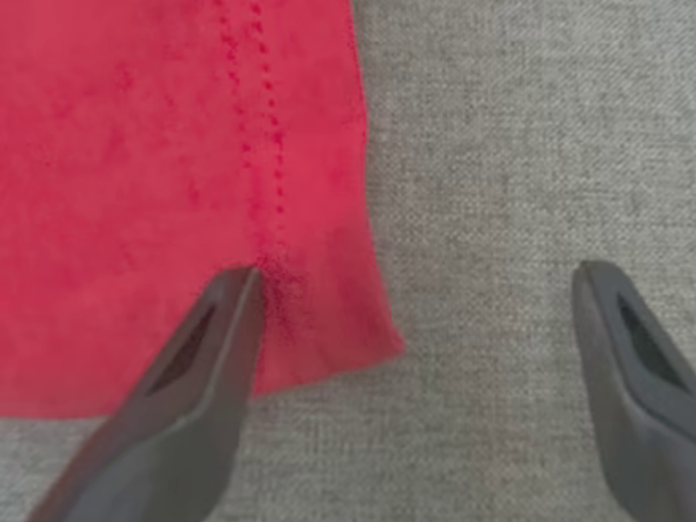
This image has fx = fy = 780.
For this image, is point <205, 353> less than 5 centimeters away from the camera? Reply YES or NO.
NO
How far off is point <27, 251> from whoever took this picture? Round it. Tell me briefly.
Close to 11 centimeters.
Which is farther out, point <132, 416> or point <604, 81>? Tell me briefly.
I think point <604, 81>.
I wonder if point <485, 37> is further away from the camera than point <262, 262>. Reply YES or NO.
YES
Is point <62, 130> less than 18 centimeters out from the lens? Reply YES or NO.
YES
